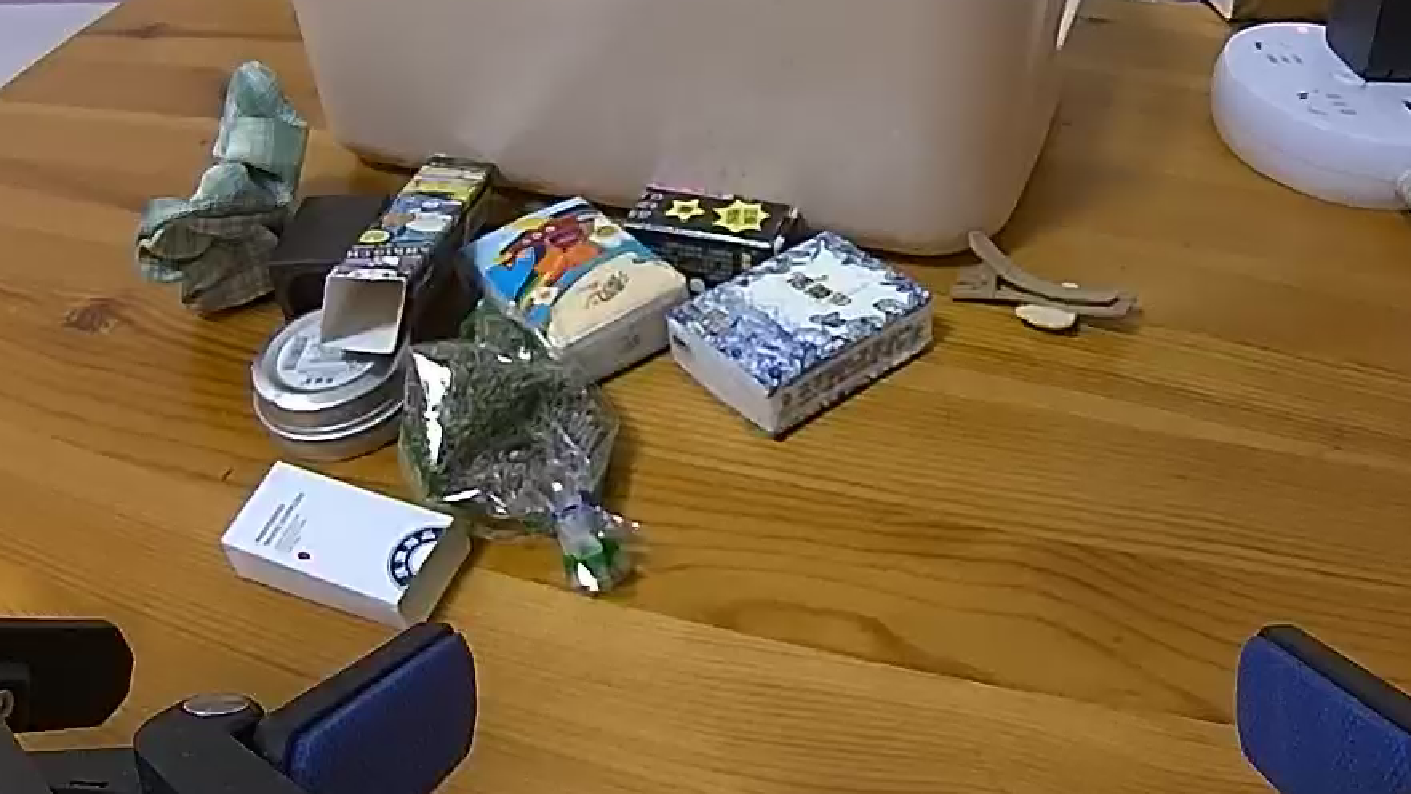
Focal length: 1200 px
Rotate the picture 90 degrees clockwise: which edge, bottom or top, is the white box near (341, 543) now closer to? top
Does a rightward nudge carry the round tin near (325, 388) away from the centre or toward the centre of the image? toward the centre
